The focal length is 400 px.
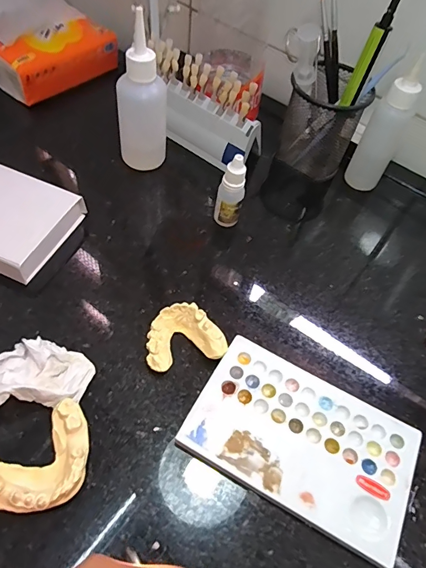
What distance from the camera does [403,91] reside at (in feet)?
1.276

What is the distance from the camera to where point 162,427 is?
0.933 ft

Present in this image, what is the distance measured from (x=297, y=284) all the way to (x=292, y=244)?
0.157ft

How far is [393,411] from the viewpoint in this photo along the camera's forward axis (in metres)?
0.310

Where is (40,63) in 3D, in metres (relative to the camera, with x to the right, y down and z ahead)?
(-0.245, -0.313, 0.565)

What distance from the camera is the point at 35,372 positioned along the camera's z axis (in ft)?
0.948

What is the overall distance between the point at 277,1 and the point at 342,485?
1.701 ft

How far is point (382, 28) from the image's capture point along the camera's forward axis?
35.8 cm

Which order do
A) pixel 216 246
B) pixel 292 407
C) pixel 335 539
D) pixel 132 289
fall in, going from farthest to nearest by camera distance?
1. pixel 216 246
2. pixel 132 289
3. pixel 292 407
4. pixel 335 539

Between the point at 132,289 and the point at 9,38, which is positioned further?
the point at 9,38

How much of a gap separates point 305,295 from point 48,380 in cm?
22.4

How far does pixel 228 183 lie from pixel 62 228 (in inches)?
6.10

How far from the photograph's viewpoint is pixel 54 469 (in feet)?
0.843

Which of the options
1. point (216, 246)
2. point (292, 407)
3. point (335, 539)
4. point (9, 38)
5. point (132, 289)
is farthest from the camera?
point (9, 38)

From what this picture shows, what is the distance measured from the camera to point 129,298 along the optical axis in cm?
34.2

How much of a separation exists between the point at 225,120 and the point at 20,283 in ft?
0.859

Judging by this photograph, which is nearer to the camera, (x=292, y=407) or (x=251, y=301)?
(x=292, y=407)

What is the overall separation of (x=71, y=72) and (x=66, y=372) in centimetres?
49.8

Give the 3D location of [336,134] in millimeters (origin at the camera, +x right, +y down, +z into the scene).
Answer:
(135, -163, 436)

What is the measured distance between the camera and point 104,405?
28.8cm

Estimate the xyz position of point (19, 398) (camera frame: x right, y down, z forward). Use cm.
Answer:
(-13.1, 7.8, 27.0)

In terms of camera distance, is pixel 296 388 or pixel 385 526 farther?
pixel 296 388

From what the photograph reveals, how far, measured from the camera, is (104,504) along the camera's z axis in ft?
0.838
